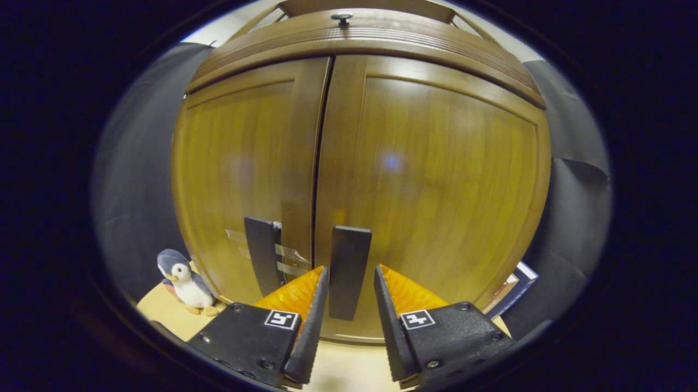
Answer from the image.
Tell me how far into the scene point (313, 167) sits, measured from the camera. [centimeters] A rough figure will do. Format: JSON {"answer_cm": 15}
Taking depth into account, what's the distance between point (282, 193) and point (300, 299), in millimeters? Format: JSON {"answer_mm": 111}
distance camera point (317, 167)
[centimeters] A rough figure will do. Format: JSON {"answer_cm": 15}
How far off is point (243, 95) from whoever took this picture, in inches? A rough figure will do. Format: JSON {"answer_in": 5}
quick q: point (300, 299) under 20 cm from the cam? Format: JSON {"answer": true}
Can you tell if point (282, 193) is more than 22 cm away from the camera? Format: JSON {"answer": false}
